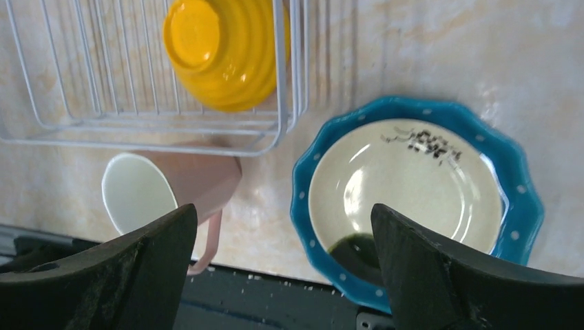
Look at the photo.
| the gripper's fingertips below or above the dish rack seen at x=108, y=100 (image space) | below |
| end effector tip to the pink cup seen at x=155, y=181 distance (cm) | 17.7 |
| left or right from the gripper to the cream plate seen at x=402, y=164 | right |
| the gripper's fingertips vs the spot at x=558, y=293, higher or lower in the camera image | higher |
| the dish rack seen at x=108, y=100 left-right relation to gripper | left |
